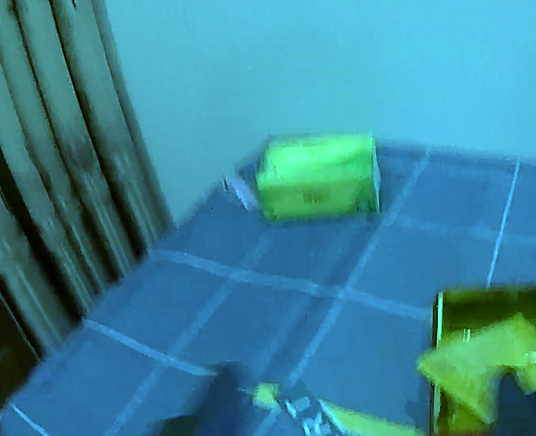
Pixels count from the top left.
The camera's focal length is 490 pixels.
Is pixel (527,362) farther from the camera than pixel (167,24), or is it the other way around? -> pixel (167,24)
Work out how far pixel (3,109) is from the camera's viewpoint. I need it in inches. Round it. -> 29
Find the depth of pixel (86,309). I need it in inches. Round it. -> 37
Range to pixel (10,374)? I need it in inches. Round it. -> 35
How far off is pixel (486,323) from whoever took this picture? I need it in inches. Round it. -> 14
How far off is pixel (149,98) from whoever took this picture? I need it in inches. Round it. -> 36
